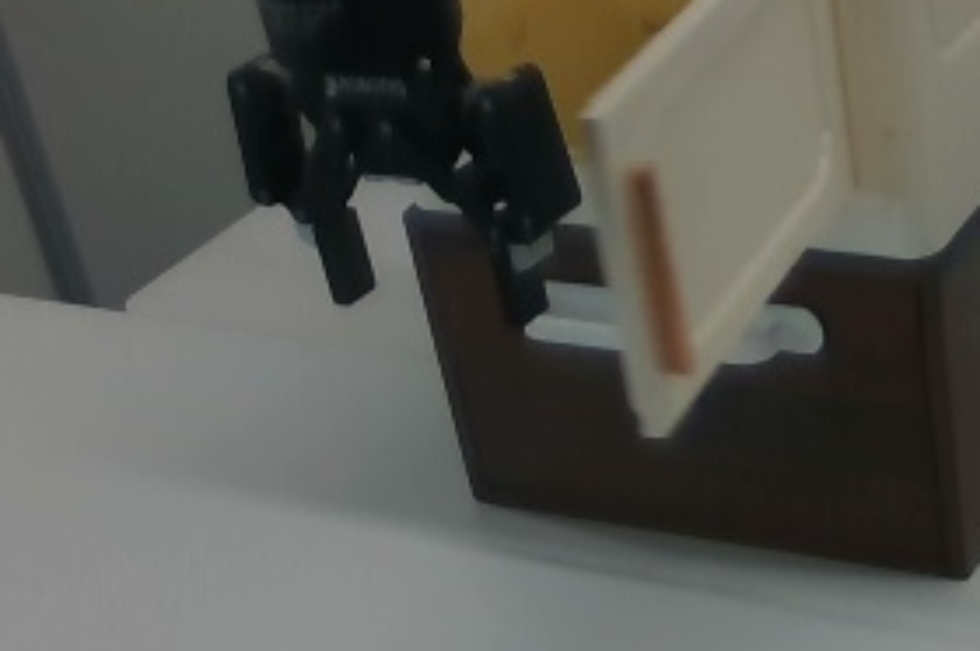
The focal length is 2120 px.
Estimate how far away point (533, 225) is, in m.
0.818
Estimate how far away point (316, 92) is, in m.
0.841
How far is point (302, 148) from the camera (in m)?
0.888
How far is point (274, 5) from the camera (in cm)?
79.2
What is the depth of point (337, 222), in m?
0.888
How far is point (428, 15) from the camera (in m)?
0.799
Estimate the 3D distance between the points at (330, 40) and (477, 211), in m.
0.086
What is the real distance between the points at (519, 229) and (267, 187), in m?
0.125
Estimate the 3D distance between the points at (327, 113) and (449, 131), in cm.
5.2
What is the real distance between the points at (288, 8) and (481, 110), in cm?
7.9
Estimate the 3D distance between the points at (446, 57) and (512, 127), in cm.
4.1
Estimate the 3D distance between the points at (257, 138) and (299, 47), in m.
0.085
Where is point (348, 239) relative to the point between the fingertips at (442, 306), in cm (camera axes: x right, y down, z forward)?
-4.1, -2.9, 1.0
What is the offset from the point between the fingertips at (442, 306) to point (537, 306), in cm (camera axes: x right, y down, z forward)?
4.3, 0.3, -3.5
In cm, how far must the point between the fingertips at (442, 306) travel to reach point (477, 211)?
6.8
